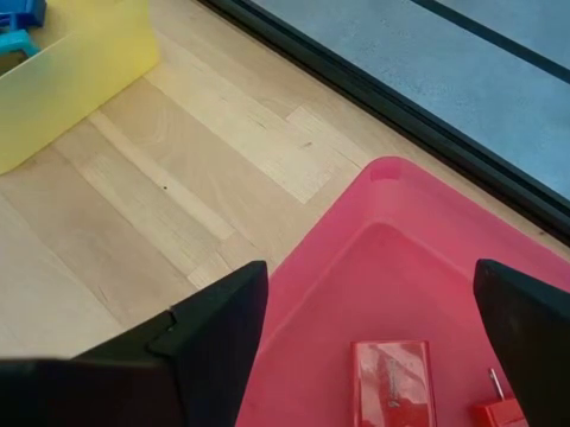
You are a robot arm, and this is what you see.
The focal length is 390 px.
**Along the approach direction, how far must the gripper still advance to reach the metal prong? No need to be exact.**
9cm

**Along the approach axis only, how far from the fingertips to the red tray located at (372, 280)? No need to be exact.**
14cm

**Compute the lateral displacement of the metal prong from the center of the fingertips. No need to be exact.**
9cm to the right

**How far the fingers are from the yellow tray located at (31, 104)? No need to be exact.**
30cm

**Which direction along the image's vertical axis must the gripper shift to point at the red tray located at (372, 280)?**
down

